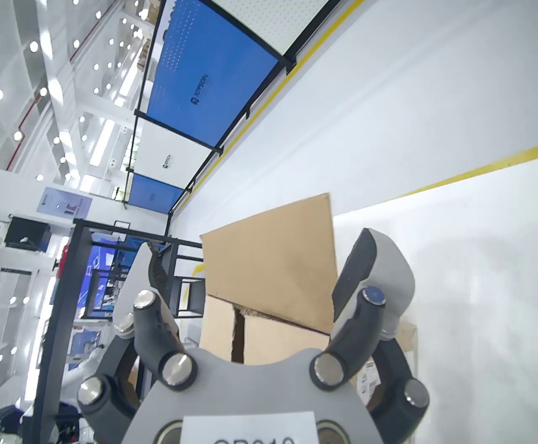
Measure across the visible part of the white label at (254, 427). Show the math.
Actual size ≈ 3.1 cm
Edges: (182, 427), (316, 427)
Size in the image = 316 − 182 = 134 px
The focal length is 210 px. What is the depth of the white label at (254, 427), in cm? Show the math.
Distance from the camera = focal length × actual size ÷ size in the image = 210 × 3.1 ÷ 134 = 4.9 cm
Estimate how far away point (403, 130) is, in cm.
91.4
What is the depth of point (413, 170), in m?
0.836
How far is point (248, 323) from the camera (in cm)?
26.4
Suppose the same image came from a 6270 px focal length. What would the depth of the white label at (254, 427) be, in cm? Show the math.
Distance from the camera = focal length × actual size ÷ size in the image = 6270 × 3.1 ÷ 134 = 145.1 cm
